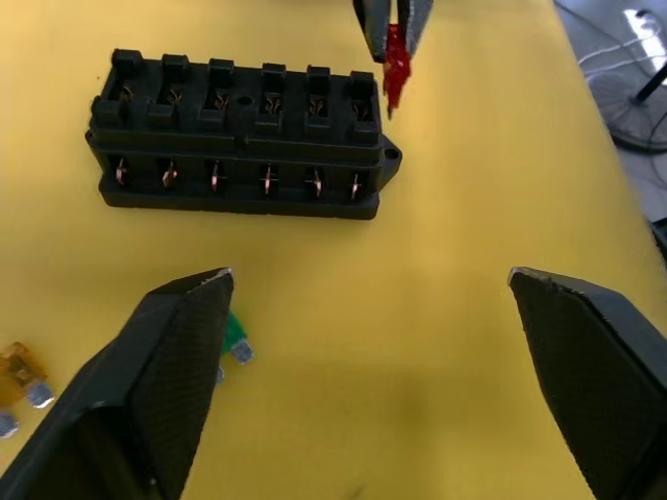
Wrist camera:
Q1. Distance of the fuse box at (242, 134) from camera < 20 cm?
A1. Yes.

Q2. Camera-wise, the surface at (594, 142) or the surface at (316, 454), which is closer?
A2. The surface at (316, 454).

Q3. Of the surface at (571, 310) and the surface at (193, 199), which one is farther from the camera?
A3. The surface at (193, 199).

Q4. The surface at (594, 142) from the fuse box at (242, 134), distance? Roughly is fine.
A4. About 16 cm.

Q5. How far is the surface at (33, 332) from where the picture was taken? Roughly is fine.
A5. About 12 cm.

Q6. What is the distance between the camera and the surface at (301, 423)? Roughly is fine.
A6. About 11 cm.

